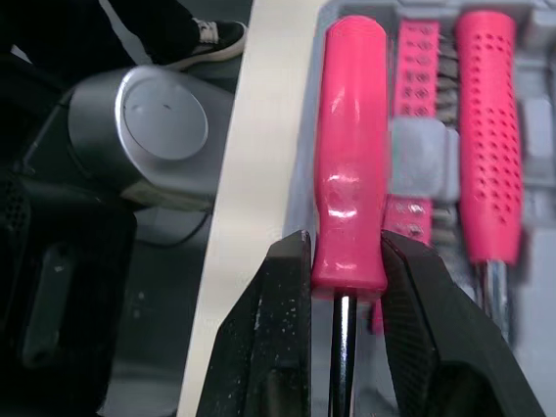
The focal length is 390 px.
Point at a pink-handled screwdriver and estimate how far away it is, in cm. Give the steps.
Pixel: (351, 150)
Edge pixels: (318, 229), (380, 230)
Size in pixels = sqrt((380 - 318)^2 + (230 - 229)^2) = 62 px
Actual size ≈ 1.5 cm
Depth = focal length * actual size / size in pixels = 390 * 1.5 / 62 = 9.4 cm
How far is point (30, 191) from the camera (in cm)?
18.7
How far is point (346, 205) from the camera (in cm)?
9.1
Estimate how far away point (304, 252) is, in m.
0.084
